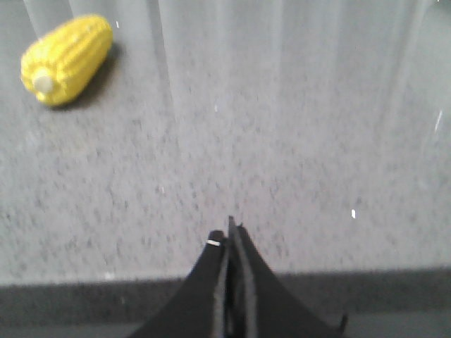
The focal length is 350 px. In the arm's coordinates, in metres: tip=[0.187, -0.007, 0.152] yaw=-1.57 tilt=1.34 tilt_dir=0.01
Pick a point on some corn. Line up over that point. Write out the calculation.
Corn: pixel (60, 63)
Going straight down, the gripper lands at: (239, 333)
Gap right in the picture: about -0.135 m
Gap up in the picture: about 0.198 m
Picture right, in the arm's axes = (cos(yaw), sin(yaw)) = (cos(-1.57), sin(-1.57)) = (0.001, -1.000)
Picture up, in the arm's axes = (-sin(yaw), cos(yaw)) = (1.000, 0.001)
Move = gap right * picture right + gap up * picture up = -0.135 * (0.001, -1.000) + 0.198 * (1.000, 0.001) = (0.198, 0.135) m
Goal = tip + move = (0.187, -0.007) + (0.198, 0.135) = (0.385, 0.128) m
Length of the move = sqrt(0.198^2 + 0.135^2) = 0.240 m
Lined up before moving (within 0.02 m)? 0.240 >= 0.02, so no
